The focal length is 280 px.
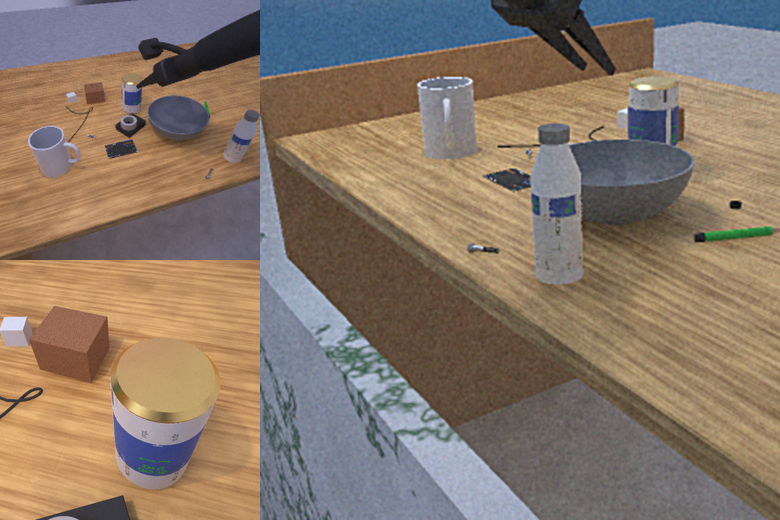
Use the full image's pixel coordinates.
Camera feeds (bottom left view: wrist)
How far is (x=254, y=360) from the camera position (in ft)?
1.126

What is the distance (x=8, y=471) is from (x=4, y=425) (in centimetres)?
5.0

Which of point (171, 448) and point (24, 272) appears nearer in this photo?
point (171, 448)

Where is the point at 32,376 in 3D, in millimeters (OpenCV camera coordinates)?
(-113, -16, 326)

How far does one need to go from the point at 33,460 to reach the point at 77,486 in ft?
0.165

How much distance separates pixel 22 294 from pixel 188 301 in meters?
0.246

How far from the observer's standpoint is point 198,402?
15.9 cm

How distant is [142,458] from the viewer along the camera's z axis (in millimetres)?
199

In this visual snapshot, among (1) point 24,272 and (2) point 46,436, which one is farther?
(1) point 24,272

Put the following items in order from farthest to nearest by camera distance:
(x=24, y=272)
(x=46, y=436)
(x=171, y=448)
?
(x=24, y=272) > (x=46, y=436) > (x=171, y=448)

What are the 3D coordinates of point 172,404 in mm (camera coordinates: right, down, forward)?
(23, 8, 158)

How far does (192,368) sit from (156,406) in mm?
36

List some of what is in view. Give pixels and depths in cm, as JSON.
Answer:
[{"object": "can", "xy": [160, 408], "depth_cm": 15.6}, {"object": "block", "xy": [16, 331], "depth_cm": 33.5}, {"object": "box", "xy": [71, 343], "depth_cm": 28.8}]

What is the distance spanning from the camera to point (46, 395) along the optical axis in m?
0.309

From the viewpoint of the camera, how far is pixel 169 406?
0.514ft

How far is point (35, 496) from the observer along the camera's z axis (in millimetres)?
245

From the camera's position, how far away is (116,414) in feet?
0.595

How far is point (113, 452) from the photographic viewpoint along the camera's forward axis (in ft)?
0.887
